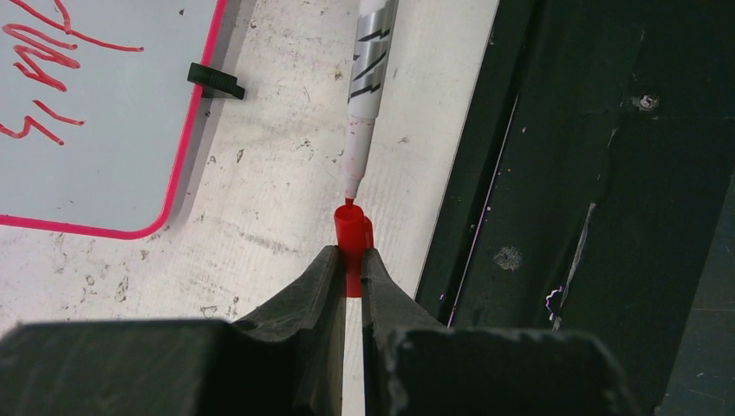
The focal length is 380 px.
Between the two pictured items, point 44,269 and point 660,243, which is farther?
point 44,269

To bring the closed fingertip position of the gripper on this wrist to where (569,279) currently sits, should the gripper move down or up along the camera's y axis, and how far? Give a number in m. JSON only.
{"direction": "down", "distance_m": 0.026}

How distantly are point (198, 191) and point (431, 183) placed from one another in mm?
179

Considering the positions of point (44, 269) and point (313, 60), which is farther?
point (44, 269)

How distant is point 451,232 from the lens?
257 millimetres

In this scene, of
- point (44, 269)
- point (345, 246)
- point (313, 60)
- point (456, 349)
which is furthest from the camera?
point (44, 269)

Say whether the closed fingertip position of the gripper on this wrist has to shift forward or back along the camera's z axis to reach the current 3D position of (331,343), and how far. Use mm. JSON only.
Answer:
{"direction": "back", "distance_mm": 61}

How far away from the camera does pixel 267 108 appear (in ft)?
0.933

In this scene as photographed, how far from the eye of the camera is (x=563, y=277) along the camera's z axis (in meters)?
0.241

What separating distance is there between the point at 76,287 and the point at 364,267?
0.308 meters

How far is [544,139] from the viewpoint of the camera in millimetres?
248

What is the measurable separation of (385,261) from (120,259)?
0.710 feet

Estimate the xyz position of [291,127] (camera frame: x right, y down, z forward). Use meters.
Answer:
(-0.055, -0.063, 0.280)

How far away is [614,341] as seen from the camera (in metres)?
0.232

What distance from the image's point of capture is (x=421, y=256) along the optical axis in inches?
10.18

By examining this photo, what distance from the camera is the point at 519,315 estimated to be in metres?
0.245

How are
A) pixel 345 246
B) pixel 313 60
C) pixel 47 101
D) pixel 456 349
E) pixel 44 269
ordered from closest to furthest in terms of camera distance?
1. pixel 456 349
2. pixel 345 246
3. pixel 47 101
4. pixel 313 60
5. pixel 44 269

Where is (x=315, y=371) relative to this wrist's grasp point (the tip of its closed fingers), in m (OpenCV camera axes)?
(-0.004, 0.011, -0.083)

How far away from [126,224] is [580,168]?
12.15 inches

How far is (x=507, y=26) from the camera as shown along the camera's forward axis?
0.256 m

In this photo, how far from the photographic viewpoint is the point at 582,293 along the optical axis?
237mm

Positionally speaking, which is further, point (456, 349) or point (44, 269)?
point (44, 269)

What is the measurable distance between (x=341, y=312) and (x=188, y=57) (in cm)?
23.0

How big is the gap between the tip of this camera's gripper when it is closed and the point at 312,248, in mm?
129

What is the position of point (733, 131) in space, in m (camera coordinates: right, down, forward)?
(0.223, -0.049, 0.225)

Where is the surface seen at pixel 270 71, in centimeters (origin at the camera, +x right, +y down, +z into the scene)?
(-7.2, -10.8, 28.5)

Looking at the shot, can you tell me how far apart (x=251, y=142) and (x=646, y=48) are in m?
0.275
